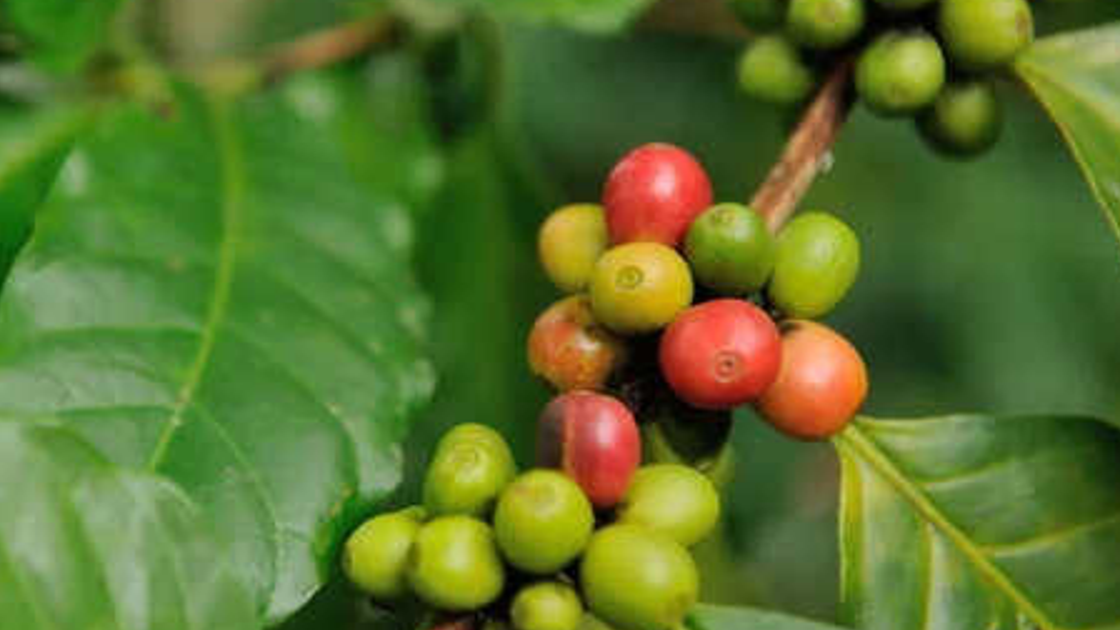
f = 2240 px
Q: From the camera, how far is the red coffee cherry at pixel [721, 353]?
A: Estimated at 25.8 centimeters.
Q: Tell me the distance between the camera and the green coffee cherry at pixel [638, 581].
A: Around 24.7 centimeters.
Q: What's the camera's distance to the green leaf at pixel [223, 323]?
A: The camera is 30.5 centimeters from the green leaf at pixel [223, 323].
Q: What's the distance to the coffee cherry at pixel [813, 383] from the camera position?
A: The depth is 27.1 centimeters.
Q: What is the depth value of the spot at pixel [368, 308]?
A: 32.1 centimeters from the camera.
Q: The spot at pixel [563, 601] and the spot at pixel [143, 353]: which is further from the camera?
A: the spot at pixel [143, 353]
Q: How far is the spot at pixel [981, 41] from me, looking through this camera?
A: Somewhere near 29.3 centimeters.
